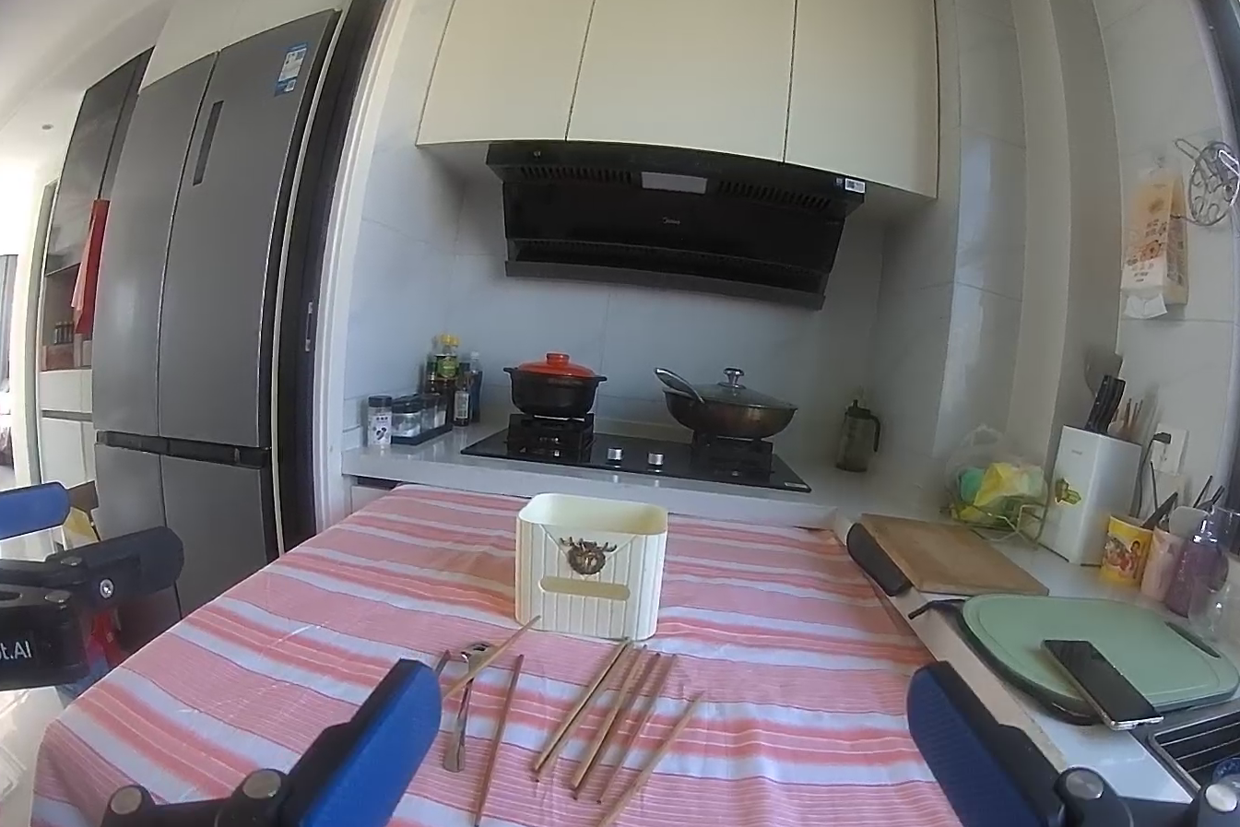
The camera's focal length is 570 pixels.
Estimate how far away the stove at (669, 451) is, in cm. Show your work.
Real span: about 72.0 cm
Opposite edges: (498, 432), (788, 465)
Span in pixels = sqrt((788 - 498)^2 + (465 - 432)^2) = 292 px
Distance = focal length * real span / span in pixels = 570 * 72.0 / 292 = 140.5 cm
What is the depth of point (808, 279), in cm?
143.8
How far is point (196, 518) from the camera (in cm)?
104.3
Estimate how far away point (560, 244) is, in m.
1.40
